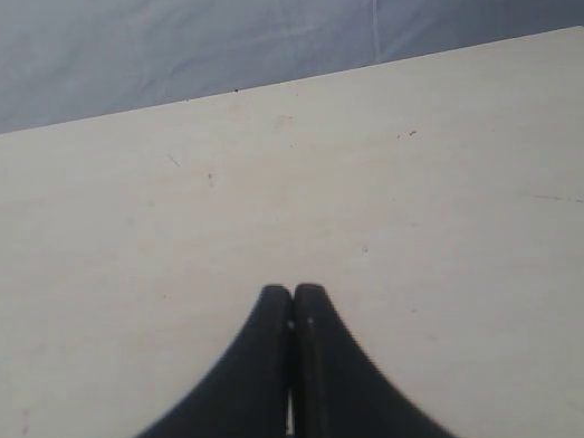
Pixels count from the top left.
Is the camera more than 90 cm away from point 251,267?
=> No
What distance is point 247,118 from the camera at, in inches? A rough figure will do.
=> 23 in
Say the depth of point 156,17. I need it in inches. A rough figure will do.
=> 26 in
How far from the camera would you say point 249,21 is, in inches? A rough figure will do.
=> 27 in
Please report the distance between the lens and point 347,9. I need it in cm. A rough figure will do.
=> 68 cm
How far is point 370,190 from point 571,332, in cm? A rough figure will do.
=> 18 cm
